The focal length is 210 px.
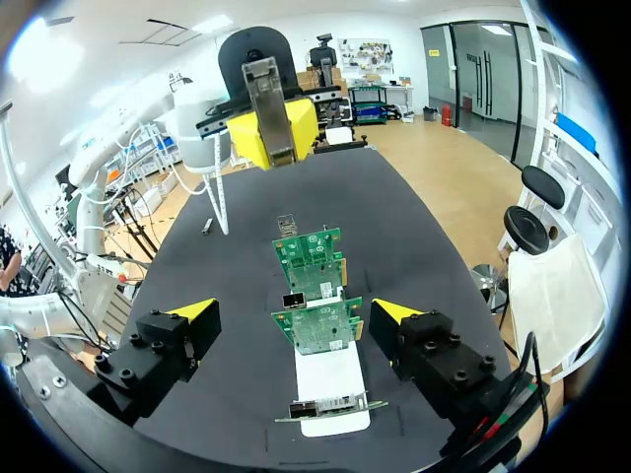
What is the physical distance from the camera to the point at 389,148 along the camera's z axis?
2.35 m

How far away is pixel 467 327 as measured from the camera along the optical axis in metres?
0.20

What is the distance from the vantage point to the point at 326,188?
0.52 meters

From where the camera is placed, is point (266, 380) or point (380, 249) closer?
point (266, 380)

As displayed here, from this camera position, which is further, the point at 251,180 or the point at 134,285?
the point at 134,285

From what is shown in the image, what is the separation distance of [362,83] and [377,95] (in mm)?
348

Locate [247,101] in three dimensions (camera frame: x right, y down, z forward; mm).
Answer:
(-48, -115, 155)

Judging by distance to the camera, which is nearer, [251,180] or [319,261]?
[319,261]

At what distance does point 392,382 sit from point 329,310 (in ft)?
0.53

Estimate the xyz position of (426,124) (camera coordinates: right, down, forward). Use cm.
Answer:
(228.9, -194.7, 298.1)

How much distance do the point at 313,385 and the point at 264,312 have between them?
13.5 centimetres

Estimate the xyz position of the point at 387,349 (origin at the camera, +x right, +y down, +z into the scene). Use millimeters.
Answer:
(40, 56, 80)

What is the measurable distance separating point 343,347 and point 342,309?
0.11m

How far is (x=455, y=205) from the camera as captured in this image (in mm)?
1391

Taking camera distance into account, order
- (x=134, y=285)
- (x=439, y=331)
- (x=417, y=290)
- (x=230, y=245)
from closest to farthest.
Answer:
(x=439, y=331), (x=417, y=290), (x=230, y=245), (x=134, y=285)

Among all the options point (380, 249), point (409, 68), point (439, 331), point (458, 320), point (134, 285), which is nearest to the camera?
point (439, 331)

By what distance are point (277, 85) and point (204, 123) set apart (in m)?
0.12

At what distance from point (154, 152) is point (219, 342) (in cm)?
407.4

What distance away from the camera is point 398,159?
2.10 metres

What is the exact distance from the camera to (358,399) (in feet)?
0.39

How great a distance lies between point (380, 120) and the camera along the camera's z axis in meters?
3.10

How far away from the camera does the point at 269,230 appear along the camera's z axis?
1.449 ft

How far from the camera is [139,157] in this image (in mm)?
2564
